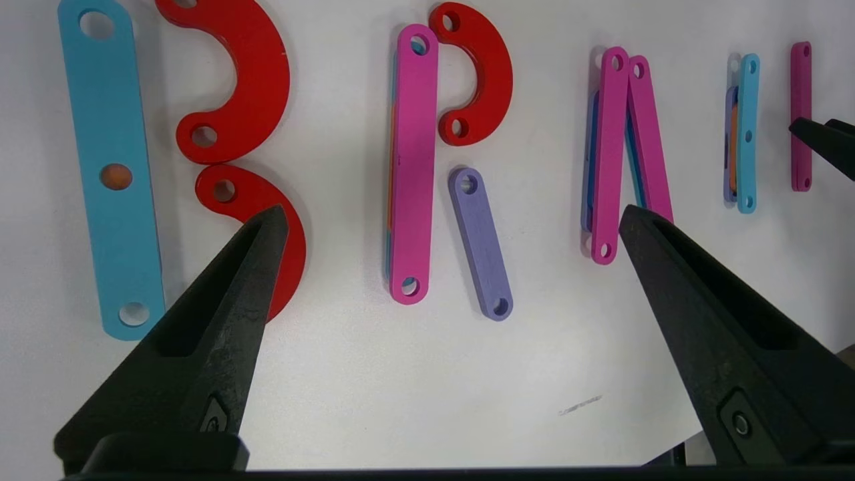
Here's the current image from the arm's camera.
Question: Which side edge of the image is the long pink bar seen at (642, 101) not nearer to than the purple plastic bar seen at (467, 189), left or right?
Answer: left

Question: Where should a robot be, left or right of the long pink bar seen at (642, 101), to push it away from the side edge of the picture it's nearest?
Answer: right

